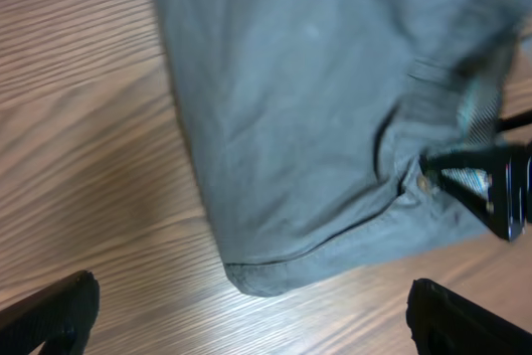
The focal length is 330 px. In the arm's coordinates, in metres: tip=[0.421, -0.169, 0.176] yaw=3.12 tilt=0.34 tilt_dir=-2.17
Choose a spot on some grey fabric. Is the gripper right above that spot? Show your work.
Grey fabric: at (322, 77)
Going straight down, the gripper lands at: (212, 178)
Offset right in the image ≈ 0.091 m
Offset up in the image ≈ 0.084 m
Image right, in the arm's axes = (cos(yaw), sin(yaw)) = (cos(3.12), sin(3.12)) = (-1.000, 0.022)
Image up, in the arm's axes = (-sin(yaw), cos(yaw)) = (-0.022, -1.000)
Move = offset right × image right + offset up × image up = 0.091 × (-1.000, 0.022) + 0.084 × (-0.022, -1.000) = (-0.093, -0.082) m
New position = tip + move = (0.421, -0.169) + (-0.093, -0.082) = (0.328, -0.251) m
Length of the move = √((-0.093)² + (-0.082)²) = 0.124 m
Lined up (within 0.02 m)? 0.124 ≥ 0.02, so no
